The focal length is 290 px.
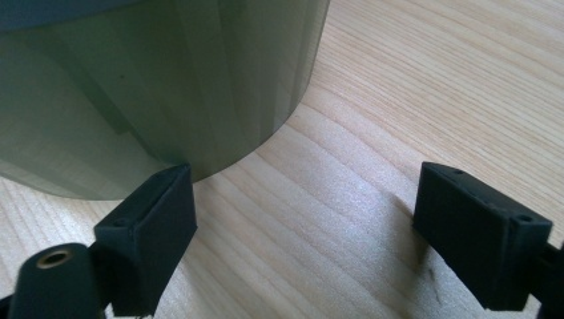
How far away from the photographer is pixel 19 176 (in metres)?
0.074

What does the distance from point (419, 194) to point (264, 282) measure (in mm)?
56

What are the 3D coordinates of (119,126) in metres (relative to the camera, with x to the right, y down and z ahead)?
(-0.034, -0.007, 0.060)

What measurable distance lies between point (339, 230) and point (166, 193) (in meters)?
0.060

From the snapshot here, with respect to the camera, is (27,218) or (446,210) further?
(27,218)

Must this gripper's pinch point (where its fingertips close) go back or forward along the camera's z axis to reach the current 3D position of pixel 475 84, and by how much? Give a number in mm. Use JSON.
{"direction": "forward", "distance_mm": 21}

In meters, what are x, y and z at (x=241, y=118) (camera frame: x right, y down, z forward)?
(-0.011, -0.011, 0.081)

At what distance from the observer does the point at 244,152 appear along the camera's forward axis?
0.362 feet

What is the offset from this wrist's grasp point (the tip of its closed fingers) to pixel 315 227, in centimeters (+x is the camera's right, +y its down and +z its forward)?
(0.3, 1.7, -1.1)

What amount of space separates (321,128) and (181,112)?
68mm

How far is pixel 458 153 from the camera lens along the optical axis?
0.379ft

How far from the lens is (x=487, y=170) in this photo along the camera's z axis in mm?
112

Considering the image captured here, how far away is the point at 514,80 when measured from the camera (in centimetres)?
13.5

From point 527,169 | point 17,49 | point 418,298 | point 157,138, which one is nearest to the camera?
point 17,49

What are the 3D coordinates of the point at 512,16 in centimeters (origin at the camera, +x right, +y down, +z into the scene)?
(12.7, -7.9, 15.8)

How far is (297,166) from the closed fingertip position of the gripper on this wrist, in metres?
0.005

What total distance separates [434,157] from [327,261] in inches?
2.37

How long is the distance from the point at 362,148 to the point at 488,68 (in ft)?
0.266

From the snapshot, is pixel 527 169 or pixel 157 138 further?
pixel 527 169

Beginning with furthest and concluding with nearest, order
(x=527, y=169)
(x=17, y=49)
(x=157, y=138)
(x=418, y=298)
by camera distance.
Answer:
(x=527, y=169) > (x=418, y=298) > (x=157, y=138) > (x=17, y=49)

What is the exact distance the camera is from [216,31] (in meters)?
0.053

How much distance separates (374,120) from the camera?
123mm

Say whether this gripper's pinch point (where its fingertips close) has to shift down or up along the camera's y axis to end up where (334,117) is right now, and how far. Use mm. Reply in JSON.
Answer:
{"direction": "up", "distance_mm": 24}

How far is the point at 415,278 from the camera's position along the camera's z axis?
0.093 metres

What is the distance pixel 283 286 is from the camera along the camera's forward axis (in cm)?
9.2

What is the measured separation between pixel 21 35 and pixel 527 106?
169mm

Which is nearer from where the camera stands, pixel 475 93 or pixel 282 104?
pixel 282 104
